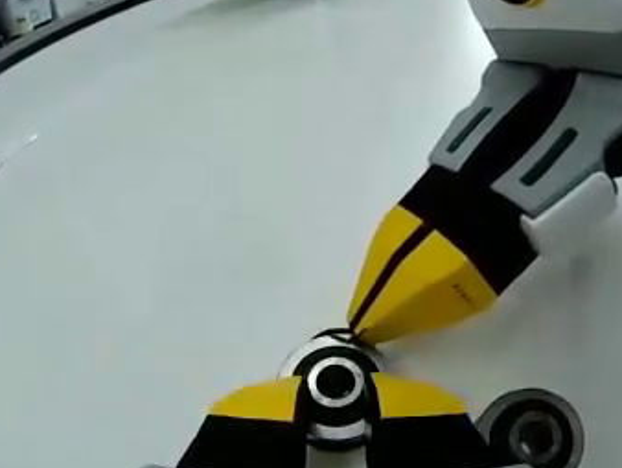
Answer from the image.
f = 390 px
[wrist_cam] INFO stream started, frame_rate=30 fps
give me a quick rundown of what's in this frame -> Two grippers with yellow and black fingers are working close together over a plain white surface. The one at the bottom is holding a round metal part with a hole in it, and the tip of the other, coming in from the right, is right by that part. Another dark ring-shaped part sits at the lower right.
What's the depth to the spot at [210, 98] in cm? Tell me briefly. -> About 34.4 cm from the camera.
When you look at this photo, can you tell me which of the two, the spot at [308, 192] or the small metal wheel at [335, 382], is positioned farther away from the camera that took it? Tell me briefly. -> The spot at [308, 192] is deeper.
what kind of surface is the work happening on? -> A smooth, plain white surface
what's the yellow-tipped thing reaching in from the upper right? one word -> Gripper
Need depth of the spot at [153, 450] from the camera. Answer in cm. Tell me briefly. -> Approximately 12.9 cm.
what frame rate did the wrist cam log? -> 30 fps
